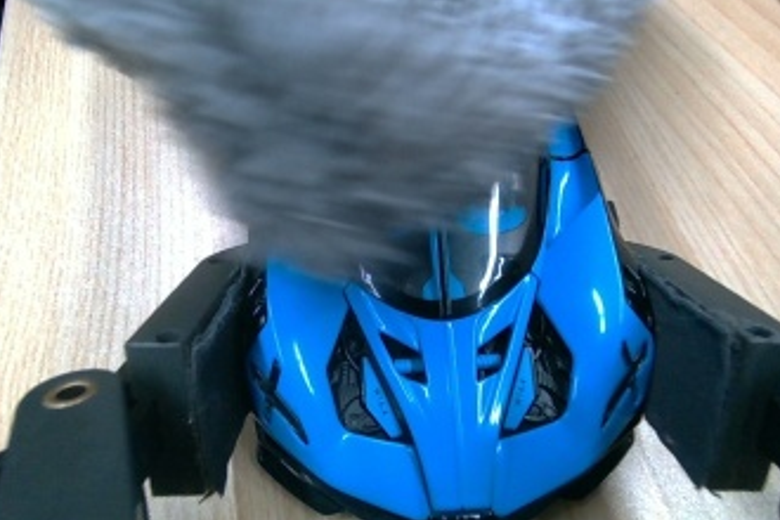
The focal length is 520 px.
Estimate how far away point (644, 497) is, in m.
0.091
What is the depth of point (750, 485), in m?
0.066
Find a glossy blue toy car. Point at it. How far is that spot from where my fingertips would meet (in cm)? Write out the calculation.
Where the fingertips would meet: pixel (429, 268), depth ≈ 11.2 cm
Glossy blue toy car: pixel (450, 372), depth ≈ 6.9 cm
Forward = object depth - fingertip depth = 6.9 - 11.2 = -4.3 cm
Right of the fingertips ≈ -0.1 cm
Down from the fingertips ≈ 1.1 cm
Total distance = √(forward² + right² + down²) = √((-4.3)² + (-0.1)² + 1.1²) = 4.4 cm
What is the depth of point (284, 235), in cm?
7.3
